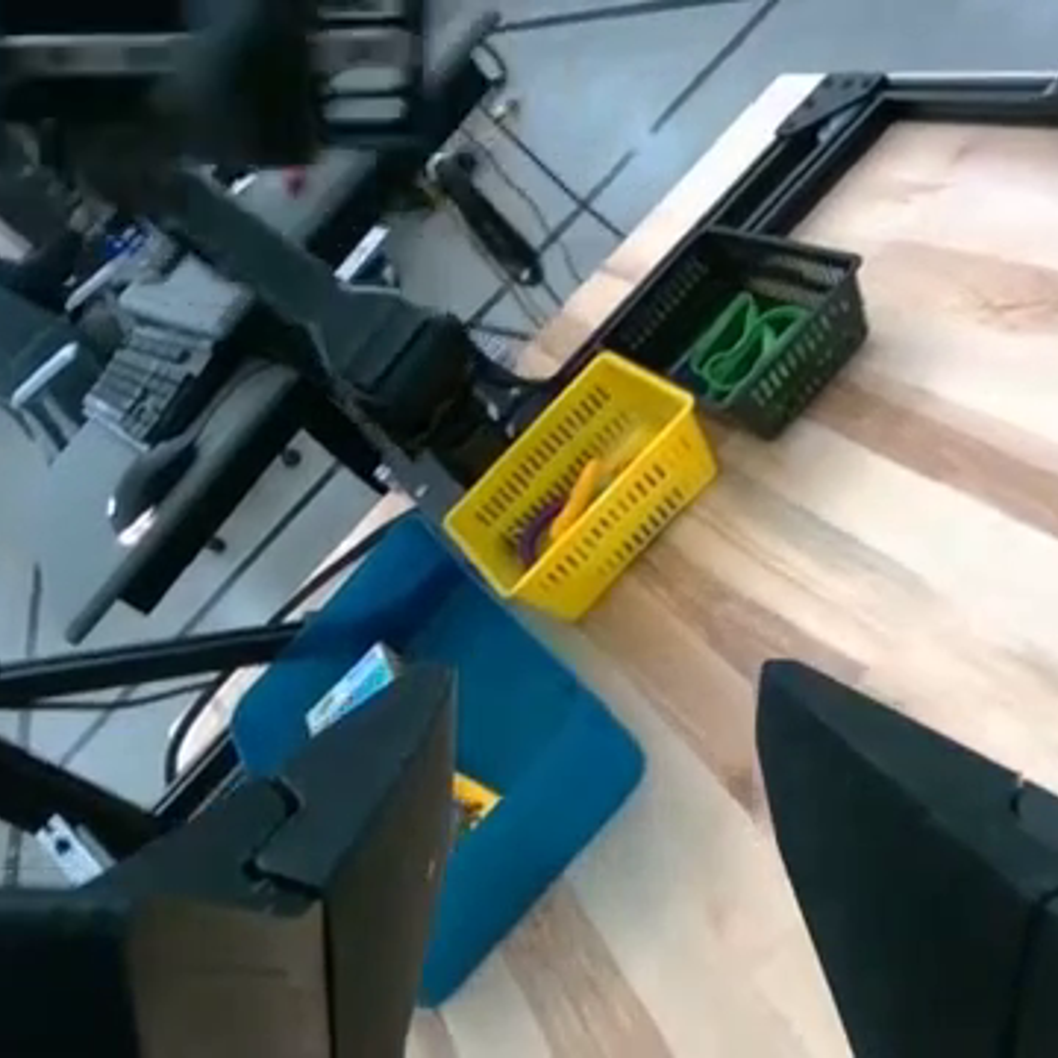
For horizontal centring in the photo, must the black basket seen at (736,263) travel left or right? left
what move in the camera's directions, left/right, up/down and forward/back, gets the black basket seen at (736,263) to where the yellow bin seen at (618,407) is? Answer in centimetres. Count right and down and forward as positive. [-7.9, +9.6, -0.3]
